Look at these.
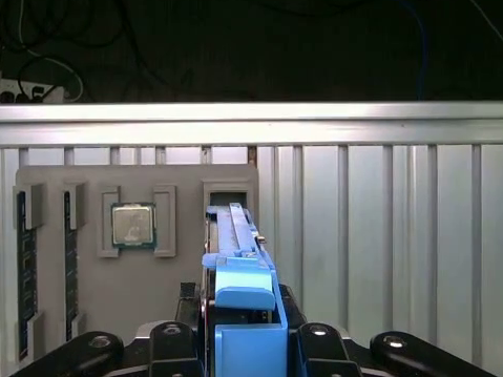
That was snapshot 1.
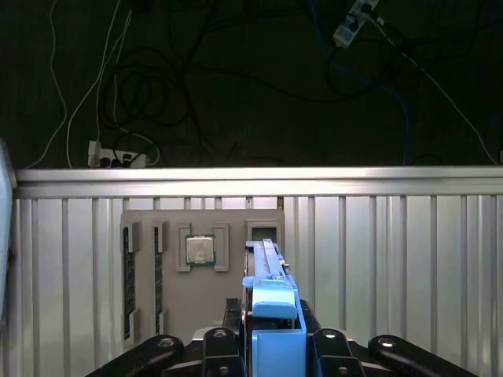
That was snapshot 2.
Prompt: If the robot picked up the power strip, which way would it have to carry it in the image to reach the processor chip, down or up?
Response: down

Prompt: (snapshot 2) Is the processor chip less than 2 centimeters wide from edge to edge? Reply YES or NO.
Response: NO

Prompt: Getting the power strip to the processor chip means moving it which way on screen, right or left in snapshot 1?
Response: right

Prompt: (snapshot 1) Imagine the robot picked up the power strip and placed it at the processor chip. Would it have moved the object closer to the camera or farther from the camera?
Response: closer

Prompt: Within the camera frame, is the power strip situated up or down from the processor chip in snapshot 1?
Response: up

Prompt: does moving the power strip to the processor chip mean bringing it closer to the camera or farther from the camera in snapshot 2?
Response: closer

